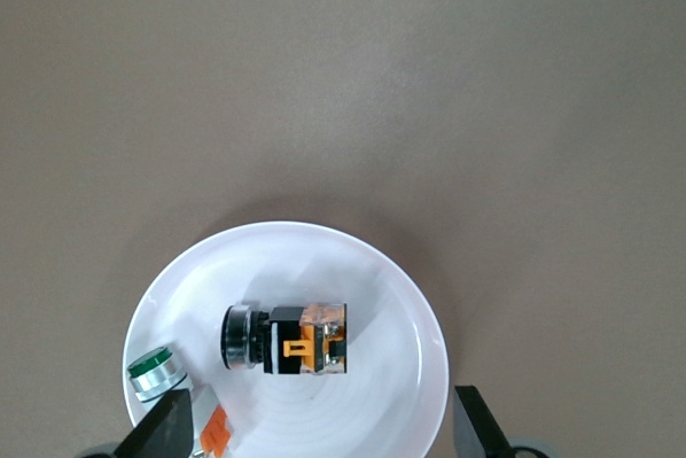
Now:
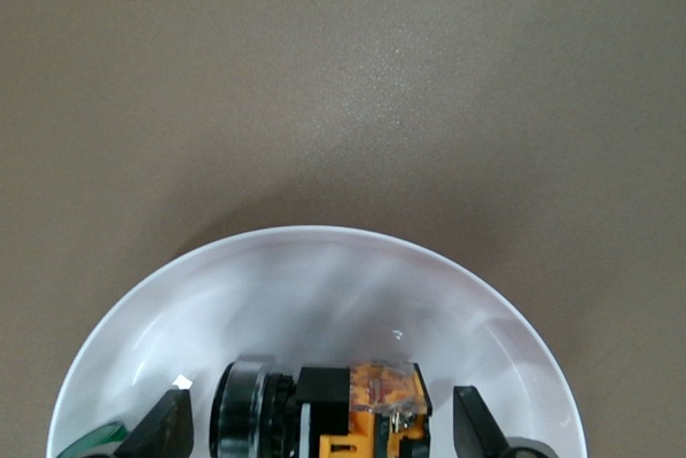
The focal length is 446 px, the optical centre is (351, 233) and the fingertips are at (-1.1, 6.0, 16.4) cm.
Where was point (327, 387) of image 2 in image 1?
[288, 314]
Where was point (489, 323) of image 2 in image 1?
[390, 279]
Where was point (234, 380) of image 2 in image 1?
[233, 315]
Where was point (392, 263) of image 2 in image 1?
[333, 244]
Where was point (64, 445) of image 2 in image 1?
[130, 362]
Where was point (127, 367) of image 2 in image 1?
[167, 314]
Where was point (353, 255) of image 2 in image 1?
[308, 239]
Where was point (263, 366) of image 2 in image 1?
[250, 307]
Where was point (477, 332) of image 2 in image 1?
[383, 286]
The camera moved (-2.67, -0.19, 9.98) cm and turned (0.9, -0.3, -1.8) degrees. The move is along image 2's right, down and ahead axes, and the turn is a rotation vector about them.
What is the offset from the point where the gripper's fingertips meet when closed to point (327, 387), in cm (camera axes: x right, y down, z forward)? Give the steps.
Same point in image 1: (288, 314)
Lens distortion: small
Corrected for the turn = (288, 314) rotated by (-0.9, 0.3, 1.8) degrees = (288, 319)
Parallax in y = 319 − 387 = -68 px
Pixels from centre = 319 − 233 = 86 px
Depth = (focal length × move down − pixels from centre × move ahead) ÷ parallax = (446 × (-0.19) − 86 × 9.98) ÷ (-68) = (-84.74 − 858.28) ÷ (-68) = -943.02 ÷ (-68) = 13.9 cm
Right of the camera = (x − centre x) × depth ÷ focal length = (327 − 351) × 13.9 ÷ 446 = -0.7 cm
Down from the camera = (y − centre y) × depth ÷ focal length = (387 − 233) × 13.9 ÷ 446 = 4.8 cm
From the fingertips = (right, down, depth) − fingertips = (-0.7, 4.8, 13.9) − (-1.1, 6.0, 16.4) = (0.4, -1.2, -2.5) cm
If I closed now, would that point be between the fingertips? maybe
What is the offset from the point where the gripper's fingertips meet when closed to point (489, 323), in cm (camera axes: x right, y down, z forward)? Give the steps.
Same point in image 1: (390, 279)
Lens distortion: small
Corrected for the turn = (390, 279) rotated by (-0.9, 0.3, 1.8) degrees = (391, 287)
Parallax in x = 391 − 489 = -98 px
Pixels from centre = 391 − 351 = 40 px
Depth = (focal length × move right − pixels from centre × move ahead) ÷ parallax = (446 × (-2.67) − 40 × 9.98) ÷ (-98) = (-1190.82 − 399.2) ÷ (-98) = -1590.02 ÷ (-98) = 16.2 cm
Right of the camera = (x − centre x) × depth ÷ focal length = (489 − 351) × 16.2 ÷ 446 = 5.0 cm
Down from the camera = (y − centre y) × depth ÷ focal length = (323 − 233) × 16.2 ÷ 446 = 3.3 cm
From the fingertips = (right, down, depth) − fingertips = (5.0, 3.3, 16.2) − (-1.1, 6.0, 16.4) = (6.1, -2.7, -0.2) cm
If I closed now, would that point be between the fingertips? no
